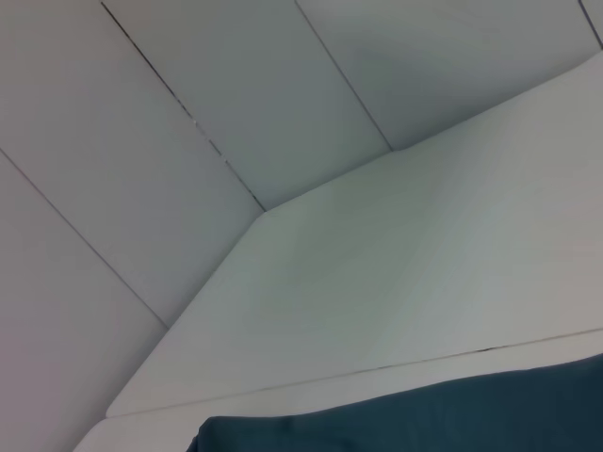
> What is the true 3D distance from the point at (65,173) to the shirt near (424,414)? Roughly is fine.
81 cm
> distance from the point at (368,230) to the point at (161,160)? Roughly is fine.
53 cm
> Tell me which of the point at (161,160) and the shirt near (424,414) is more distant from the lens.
the point at (161,160)
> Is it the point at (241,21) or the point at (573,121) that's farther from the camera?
the point at (241,21)
